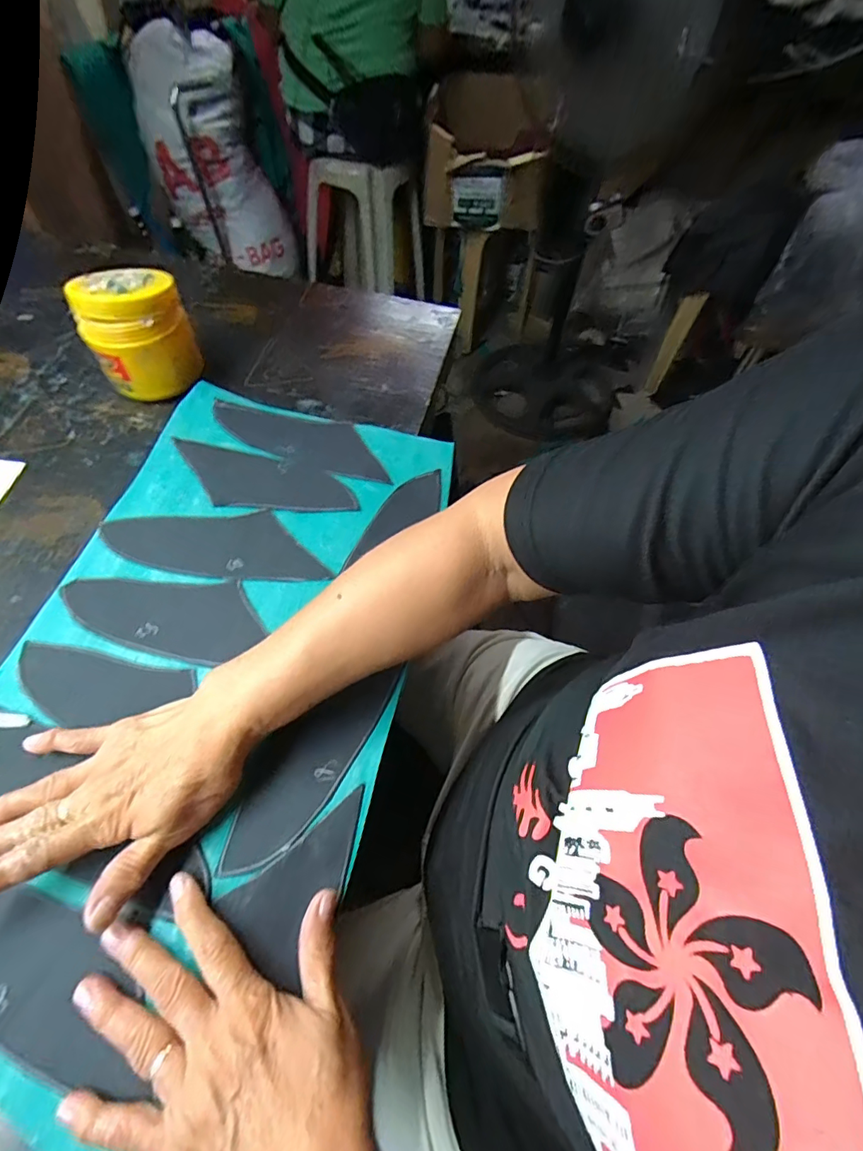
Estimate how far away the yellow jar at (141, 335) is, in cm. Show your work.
Edge pixels: (113, 268), (160, 401)
Real size: about 14.2 cm
Apparent size = sqrt((160 - 113)^2 + (401 - 268)^2) = 141 px
Focal length: about 480 px
Depth = focal length * real size / apparent size = 480 * 14.2 / 141 = 48.3 cm
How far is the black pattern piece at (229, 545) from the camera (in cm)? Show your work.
Edge pixels: (99, 532), (331, 577)
Real size: about 20.7 cm
Apparent size = sqrt((331 - 99)^2 + (577 - 532)^2) = 236 px
Depth = focal length * real size / apparent size = 480 * 20.7 / 236 = 42.1 cm
